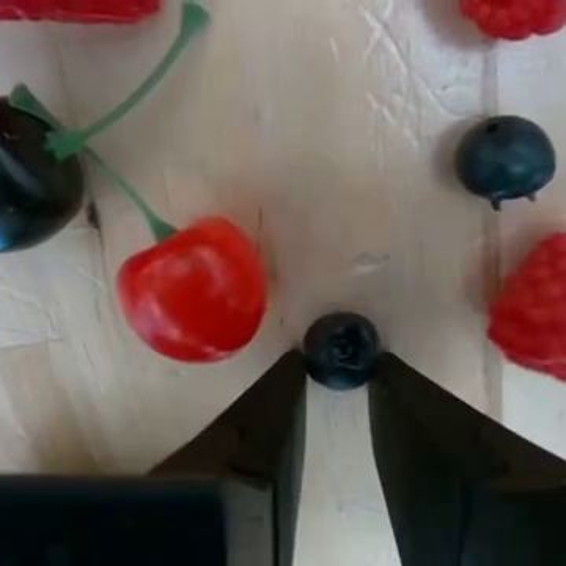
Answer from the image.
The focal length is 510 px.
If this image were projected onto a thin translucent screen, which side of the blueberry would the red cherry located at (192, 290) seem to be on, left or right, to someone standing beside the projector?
Left.

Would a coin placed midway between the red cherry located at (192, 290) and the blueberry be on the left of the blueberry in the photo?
Yes.

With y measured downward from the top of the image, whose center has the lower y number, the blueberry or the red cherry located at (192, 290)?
The blueberry.

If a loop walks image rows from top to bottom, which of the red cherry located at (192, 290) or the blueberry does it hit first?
The blueberry.

